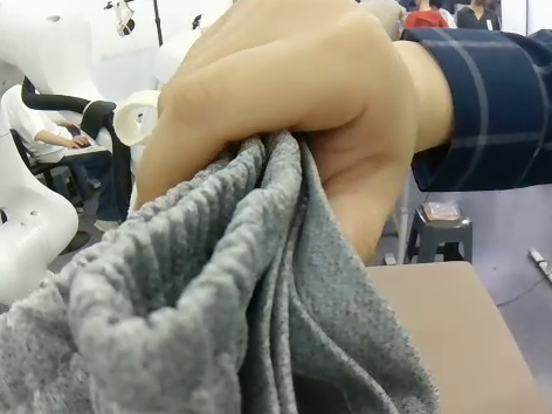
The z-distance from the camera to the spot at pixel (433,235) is 195.2 cm.
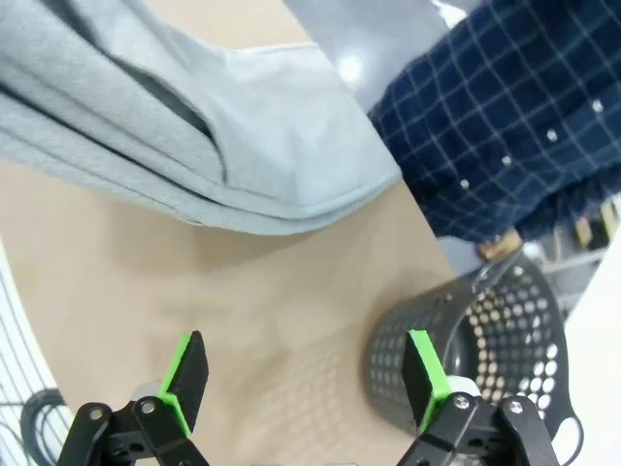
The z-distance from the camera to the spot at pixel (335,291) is 48.0 cm.
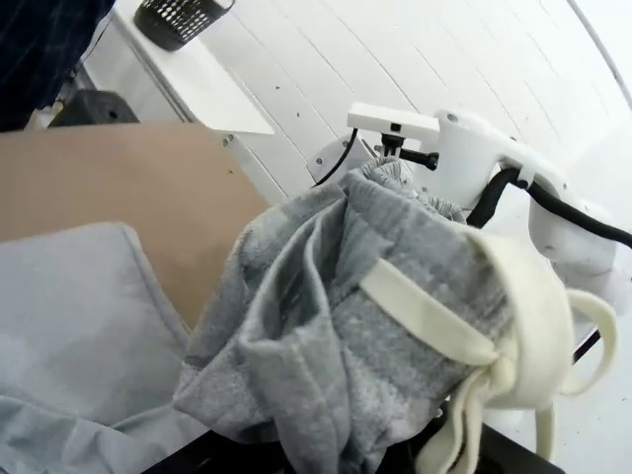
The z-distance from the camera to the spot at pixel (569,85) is 132.0 cm.
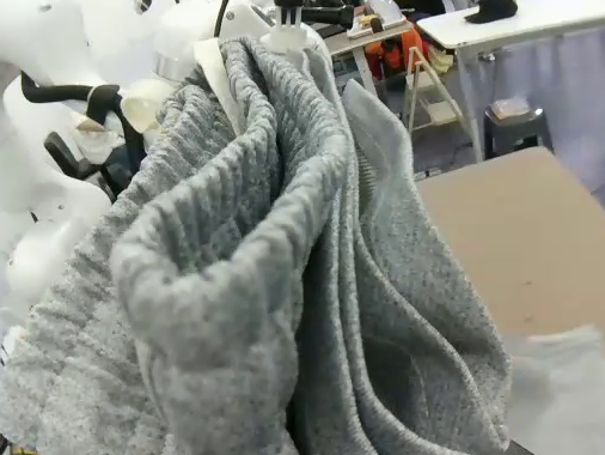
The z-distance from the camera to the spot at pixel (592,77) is 256.8 cm.
